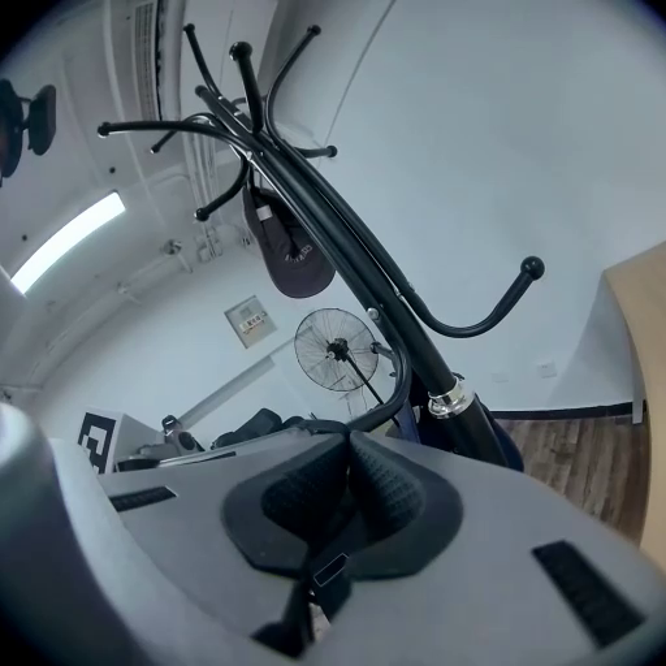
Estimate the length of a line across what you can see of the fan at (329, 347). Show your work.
True span ~ 82.5 cm
Opposite edges: (295, 338), (378, 361)
Span in pixels = sqrt((378 - 295)**2 + (361 - 338)**2) = 86 px
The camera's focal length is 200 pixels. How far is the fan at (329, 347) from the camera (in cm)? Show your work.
Depth = focal length * true span / span in pixels = 200 * 82.5 / 86 = 191.9 cm
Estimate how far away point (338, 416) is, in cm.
266.4
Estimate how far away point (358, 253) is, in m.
0.179
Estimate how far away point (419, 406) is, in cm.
25.0
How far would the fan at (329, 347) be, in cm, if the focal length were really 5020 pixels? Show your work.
Depth = focal length * true span / span in pixels = 5020 * 82.5 / 86 = 4815.7 cm
